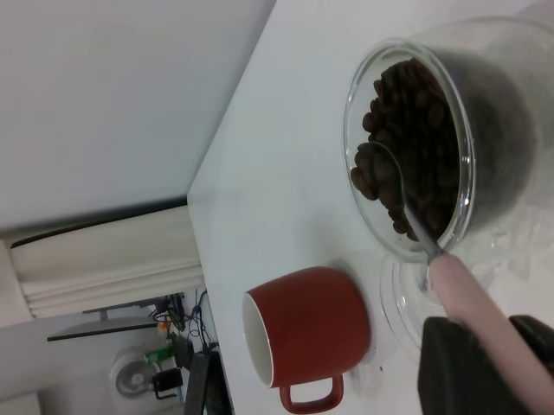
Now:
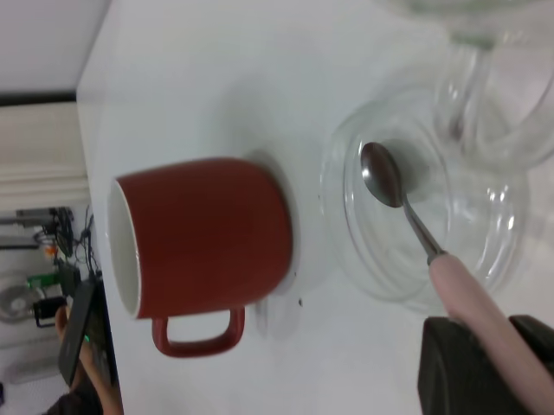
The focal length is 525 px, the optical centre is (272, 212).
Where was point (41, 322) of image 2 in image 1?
[160, 394]
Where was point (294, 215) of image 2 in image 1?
[369, 306]
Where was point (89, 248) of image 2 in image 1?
[201, 322]
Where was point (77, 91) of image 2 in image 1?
[188, 196]
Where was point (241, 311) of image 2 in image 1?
[340, 377]
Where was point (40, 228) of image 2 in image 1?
[154, 307]
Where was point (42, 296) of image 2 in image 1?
[158, 370]
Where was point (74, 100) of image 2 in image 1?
[185, 204]
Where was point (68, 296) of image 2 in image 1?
[182, 368]
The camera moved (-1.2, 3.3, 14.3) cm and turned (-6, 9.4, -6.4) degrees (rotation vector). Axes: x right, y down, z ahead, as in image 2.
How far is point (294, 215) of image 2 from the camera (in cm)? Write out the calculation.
Same point in image 1: (369, 306)
Lens distortion: small
Corrected for the turn = (369, 306) rotated by (6, -9.4, 6.4) degrees = (273, 254)
Shift in y = 254 - 215 = 39 px
Pixels from centre = 254 - 212 = 42 px
Depth = (focal length * move down - pixels from centre * move ahead) / shift = (525 * 3.3 - 42 * 14.3) / 39 = (1732.5 - 600.6) / 39 = 1131.9 / 39 = 29.0 cm
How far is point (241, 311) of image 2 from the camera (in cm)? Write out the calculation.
Same point in image 1: (340, 377)
Lens distortion: small
Corrected for the turn = (340, 377) rotated by (6, -9.4, 6.4) degrees = (238, 319)
Shift in y = 319 - 311 = 8 px, too small to triangulate
Estimated depth: about 33.5 cm
